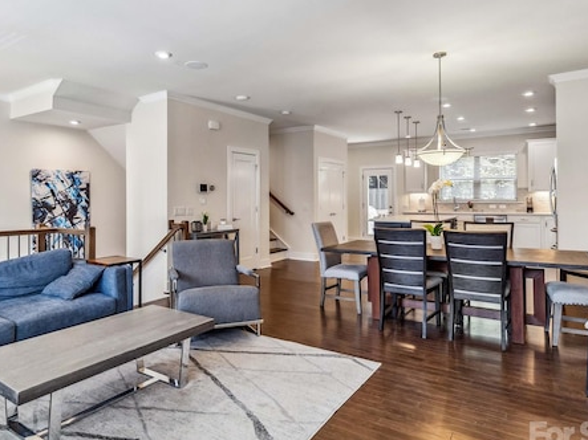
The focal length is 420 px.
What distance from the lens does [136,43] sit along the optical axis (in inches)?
153

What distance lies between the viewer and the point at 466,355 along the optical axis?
3.65 metres

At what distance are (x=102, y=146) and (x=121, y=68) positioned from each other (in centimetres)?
302

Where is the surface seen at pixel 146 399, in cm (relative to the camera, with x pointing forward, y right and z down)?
(264, -97, 117)

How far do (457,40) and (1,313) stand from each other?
4700 mm

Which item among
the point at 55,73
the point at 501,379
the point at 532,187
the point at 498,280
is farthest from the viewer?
the point at 532,187

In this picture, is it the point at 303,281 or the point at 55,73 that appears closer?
the point at 55,73

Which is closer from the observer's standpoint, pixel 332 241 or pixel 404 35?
pixel 404 35

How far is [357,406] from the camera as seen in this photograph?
2.71m

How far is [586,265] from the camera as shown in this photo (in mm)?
3718

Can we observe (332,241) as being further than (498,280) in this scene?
Yes

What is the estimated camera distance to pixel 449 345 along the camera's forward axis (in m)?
3.90

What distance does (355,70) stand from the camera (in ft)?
16.7

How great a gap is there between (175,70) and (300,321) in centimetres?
319

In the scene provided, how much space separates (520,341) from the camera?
398cm

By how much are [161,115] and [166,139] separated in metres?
0.37

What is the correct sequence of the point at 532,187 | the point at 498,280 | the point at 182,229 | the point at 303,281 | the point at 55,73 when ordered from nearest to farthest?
the point at 498,280
the point at 55,73
the point at 182,229
the point at 303,281
the point at 532,187

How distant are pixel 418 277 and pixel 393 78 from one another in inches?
106

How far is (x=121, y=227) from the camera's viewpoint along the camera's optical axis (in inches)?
305

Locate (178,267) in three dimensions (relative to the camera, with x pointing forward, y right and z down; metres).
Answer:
(4.06, -1.16, 0.47)

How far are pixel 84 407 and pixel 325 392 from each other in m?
1.57

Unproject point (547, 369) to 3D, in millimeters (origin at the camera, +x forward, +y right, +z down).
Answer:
(3412, 1867, 1117)

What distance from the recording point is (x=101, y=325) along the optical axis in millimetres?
2750
